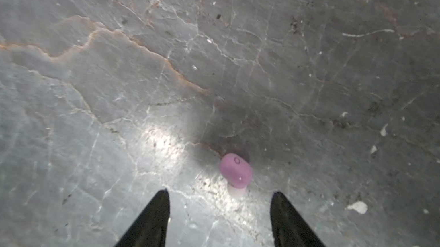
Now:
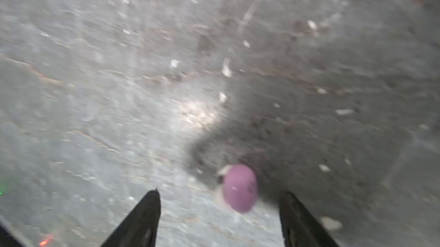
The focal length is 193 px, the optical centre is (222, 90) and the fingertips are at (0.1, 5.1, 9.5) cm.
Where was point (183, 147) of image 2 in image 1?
[325, 181]
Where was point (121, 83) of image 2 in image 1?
[285, 114]
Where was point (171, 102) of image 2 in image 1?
[329, 142]
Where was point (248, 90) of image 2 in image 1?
[393, 149]
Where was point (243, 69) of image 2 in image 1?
[396, 134]
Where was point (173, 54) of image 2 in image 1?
[346, 107]
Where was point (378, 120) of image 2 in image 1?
out of view
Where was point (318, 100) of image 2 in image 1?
[435, 167]
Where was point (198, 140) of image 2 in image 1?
[341, 177]
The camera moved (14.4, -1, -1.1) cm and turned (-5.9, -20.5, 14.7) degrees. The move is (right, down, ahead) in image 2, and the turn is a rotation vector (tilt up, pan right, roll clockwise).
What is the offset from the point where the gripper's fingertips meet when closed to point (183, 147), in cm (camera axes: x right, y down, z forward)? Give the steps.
Same point in image 1: (325, 181)
Lens distortion: small
Without the rotation = (325, 181) rotated by (5.9, 20.5, -14.7) degrees = (459, 137)
Disparity in x = 459 - 183 = 276 px
Pixels from centre = 459 - 222 = 237 px
Depth = (focal length * move right - pixels from centre * move ahead) / disparity = (193 * 14.4 - 237 * (-1.1)) / 276 = (2779.2 - (-260.7)) / 276 = 3039.9 / 276 = 11.0 cm
Right of the camera ≈ -2.2 cm
Down from the camera ≈ 3.0 cm
Offset = (right, down, depth) - fingertips = (-2.2, 3.0, 11.0) - (0.1, 5.1, 9.5) = (-2.3, -2.1, 1.5) cm
If I closed now, would that point be between the fingertips? no
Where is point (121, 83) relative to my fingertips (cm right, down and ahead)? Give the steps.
Same point in image 1: (285, 114)
Lens distortion: small
Without the rotation = (285, 114) rotated by (5.9, 20.5, -14.7) degrees = (377, 67)
Disparity in x = 377 - 121 = 256 px
Pixels from centre = 377 - 222 = 155 px
Depth = (focal length * move right - pixels from centre * move ahead) / disparity = (193 * 14.4 - 155 * (-1.1)) / 256 = (2779.2 - (-170.5)) / 256 = 2949.7 / 256 = 11.5 cm
Right of the camera = (x - centre x) * depth / focal length = (121 - 222) * 11.5 / 193 = -6.0 cm
Down from the camera = (y - centre y) * depth / focal length = (83 - 90) * 11.5 / 193 = -0.4 cm
Offset = (right, down, depth) - fingertips = (-6.0, -0.4, 11.5) - (0.1, 5.1, 9.5) = (-6.1, -5.5, 2.0) cm
If I closed now, would that point be between the fingertips? no
